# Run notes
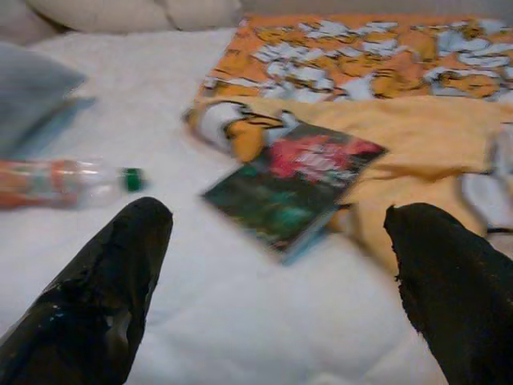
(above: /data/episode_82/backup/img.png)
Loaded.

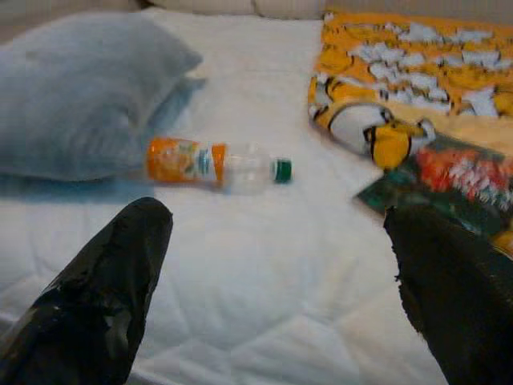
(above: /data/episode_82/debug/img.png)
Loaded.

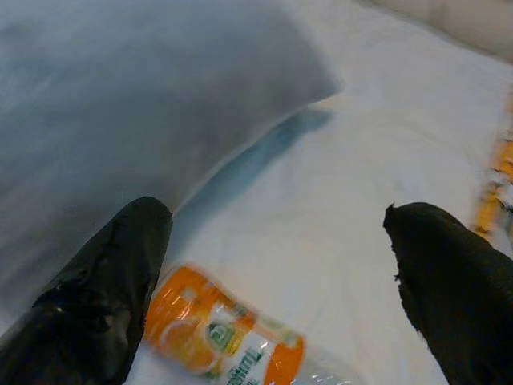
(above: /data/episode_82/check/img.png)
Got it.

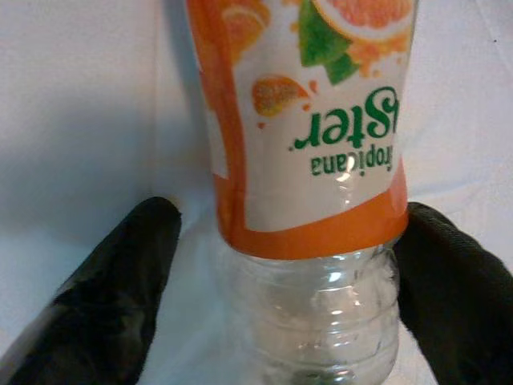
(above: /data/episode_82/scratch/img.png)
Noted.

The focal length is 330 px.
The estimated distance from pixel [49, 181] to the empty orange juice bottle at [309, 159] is 0.071 meters.
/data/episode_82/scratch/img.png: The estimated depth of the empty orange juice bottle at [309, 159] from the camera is 0.066 meters.
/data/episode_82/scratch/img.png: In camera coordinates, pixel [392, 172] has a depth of 0.076 meters.
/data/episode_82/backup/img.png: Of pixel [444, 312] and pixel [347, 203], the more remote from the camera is pixel [347, 203].
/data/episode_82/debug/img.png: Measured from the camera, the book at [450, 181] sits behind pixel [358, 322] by 0.080 meters.
